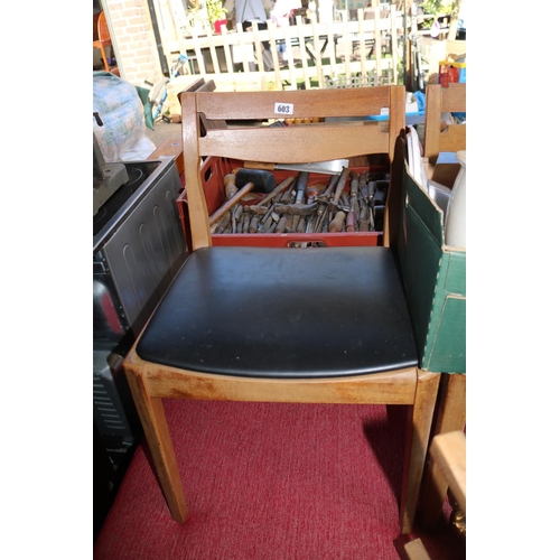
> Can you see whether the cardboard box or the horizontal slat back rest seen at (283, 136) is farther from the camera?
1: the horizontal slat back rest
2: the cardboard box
1
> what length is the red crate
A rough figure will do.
0.5 meters
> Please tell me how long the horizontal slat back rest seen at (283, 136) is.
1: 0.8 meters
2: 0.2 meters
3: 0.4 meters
3
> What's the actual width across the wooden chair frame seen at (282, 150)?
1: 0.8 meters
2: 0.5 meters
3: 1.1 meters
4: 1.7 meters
2
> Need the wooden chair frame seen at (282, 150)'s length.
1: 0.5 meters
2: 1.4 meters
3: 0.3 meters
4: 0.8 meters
4
